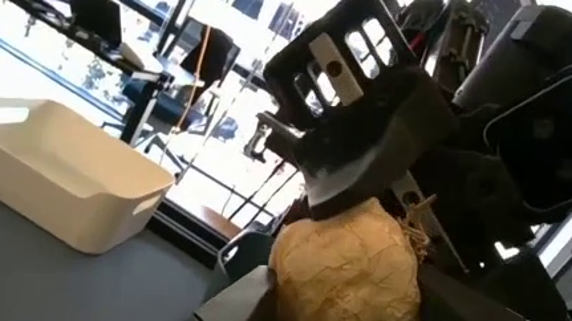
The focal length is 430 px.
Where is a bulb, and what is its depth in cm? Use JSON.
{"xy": [345, 293], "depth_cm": 8.9}
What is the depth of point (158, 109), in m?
2.617
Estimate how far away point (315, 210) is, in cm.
10.3
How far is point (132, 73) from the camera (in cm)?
181.4
